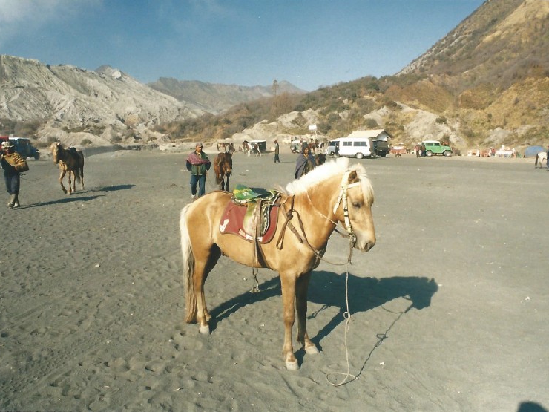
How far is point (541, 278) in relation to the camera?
654cm

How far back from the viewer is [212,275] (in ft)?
21.7

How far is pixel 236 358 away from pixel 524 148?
1706 inches

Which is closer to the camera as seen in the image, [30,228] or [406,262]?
[406,262]

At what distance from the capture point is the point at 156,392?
356 centimetres

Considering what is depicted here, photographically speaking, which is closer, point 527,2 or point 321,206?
point 321,206

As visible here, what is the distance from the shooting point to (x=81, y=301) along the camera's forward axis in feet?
17.5

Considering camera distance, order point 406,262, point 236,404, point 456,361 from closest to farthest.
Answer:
point 236,404, point 456,361, point 406,262

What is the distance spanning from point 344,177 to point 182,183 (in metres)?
14.8

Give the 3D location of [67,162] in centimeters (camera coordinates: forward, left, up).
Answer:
(1333, 767, 163)

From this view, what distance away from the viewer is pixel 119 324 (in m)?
4.74

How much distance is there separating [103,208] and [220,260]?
6.07 meters

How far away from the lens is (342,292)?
19.8ft

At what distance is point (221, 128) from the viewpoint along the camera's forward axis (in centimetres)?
7623

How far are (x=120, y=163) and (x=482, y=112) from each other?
148ft

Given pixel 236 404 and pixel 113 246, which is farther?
pixel 113 246

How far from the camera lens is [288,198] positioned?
4.12 metres

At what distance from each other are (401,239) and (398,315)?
152 inches

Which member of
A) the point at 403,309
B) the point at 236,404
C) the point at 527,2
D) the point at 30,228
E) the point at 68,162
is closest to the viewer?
the point at 236,404

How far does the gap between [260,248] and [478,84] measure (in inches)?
2457

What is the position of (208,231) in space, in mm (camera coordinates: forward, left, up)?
(4509, 830, -324)

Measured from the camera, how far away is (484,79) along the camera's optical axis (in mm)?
55592

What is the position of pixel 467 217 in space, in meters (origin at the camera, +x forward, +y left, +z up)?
(11.01, -5.81, -0.33)
